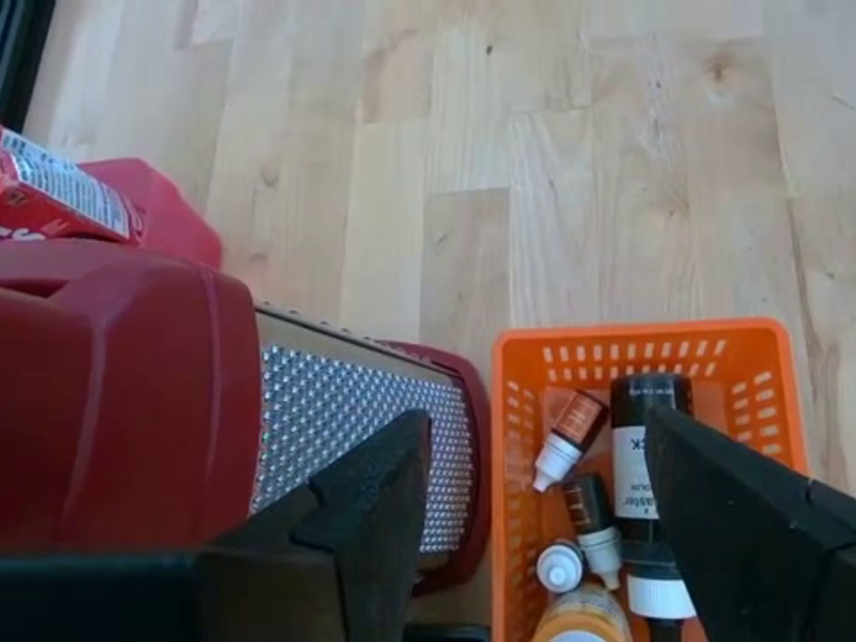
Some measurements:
Operator: Measuring in pixels up from the bottom edge of the photo, is the tiny bottle at (560, 559) at a lesser height than the small bottle at (576, 427)?
Robot: Yes.
Operator: In a left-right mirrored copy of this photo, which side shows the small bottle at (576, 427), left or right?
Robot: Left.
